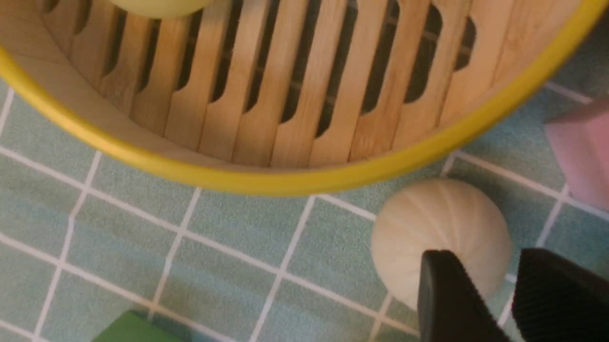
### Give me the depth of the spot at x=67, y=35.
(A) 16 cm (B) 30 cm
A

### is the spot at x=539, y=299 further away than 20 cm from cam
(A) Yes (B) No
B

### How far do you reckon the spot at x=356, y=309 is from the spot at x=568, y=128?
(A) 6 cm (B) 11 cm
B

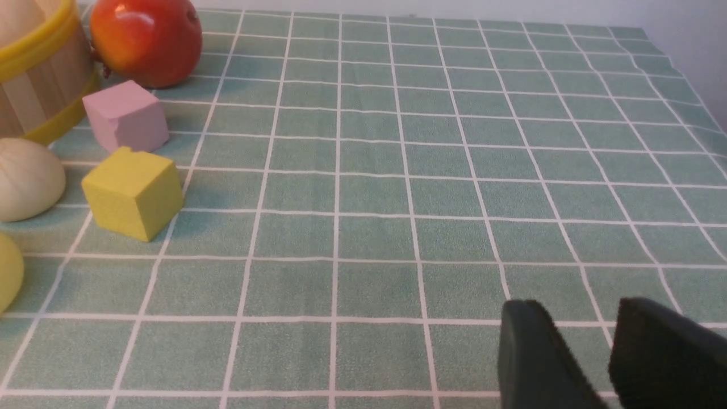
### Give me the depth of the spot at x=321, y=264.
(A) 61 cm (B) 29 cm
B

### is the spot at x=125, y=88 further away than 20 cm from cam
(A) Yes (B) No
A

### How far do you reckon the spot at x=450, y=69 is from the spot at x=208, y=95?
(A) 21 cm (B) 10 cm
A

